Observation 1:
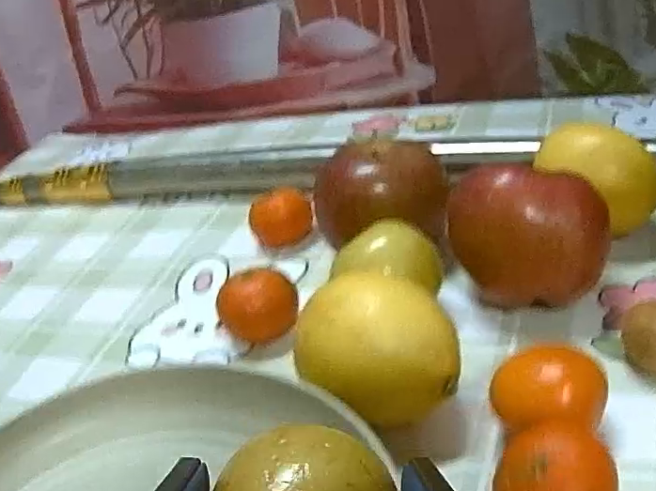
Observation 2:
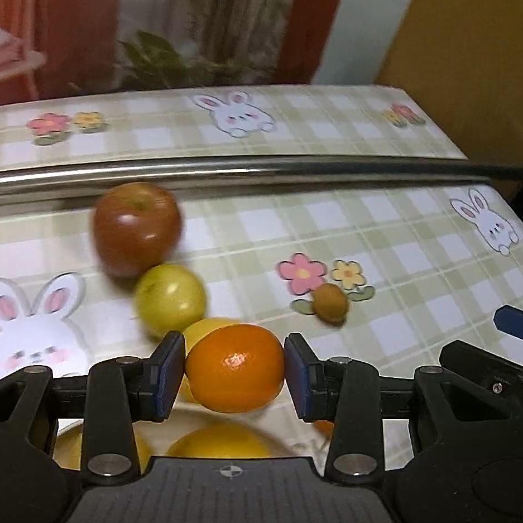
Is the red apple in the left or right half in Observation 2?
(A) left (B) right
(A)
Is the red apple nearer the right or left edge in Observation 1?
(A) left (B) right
(B)
